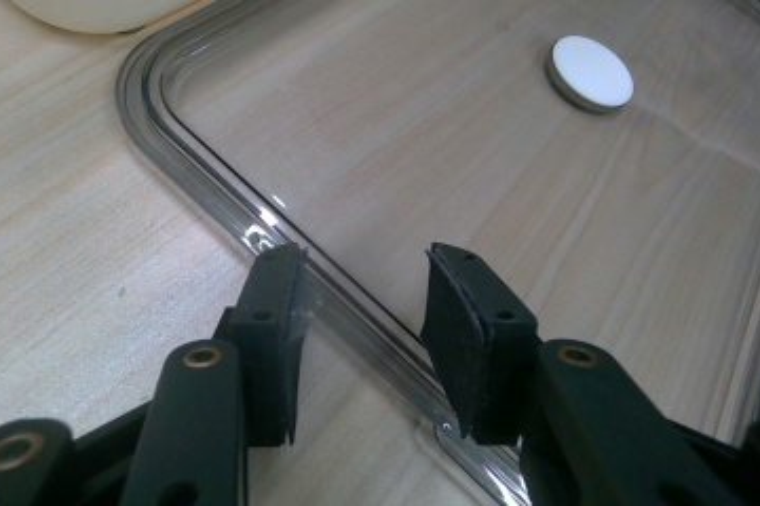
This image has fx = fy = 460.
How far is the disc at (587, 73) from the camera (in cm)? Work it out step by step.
Actual size: about 3.6 cm
Edges: (555, 41), (621, 107)
Apparent size = sqrt((621 - 555)^2 + (107 - 41)^2) = 93 px
Depth = focal length * actual size / apparent size = 460 * 3.6 / 93 = 17.8 cm
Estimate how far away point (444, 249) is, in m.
0.092
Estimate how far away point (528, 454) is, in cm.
7.1
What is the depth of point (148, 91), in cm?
13.0
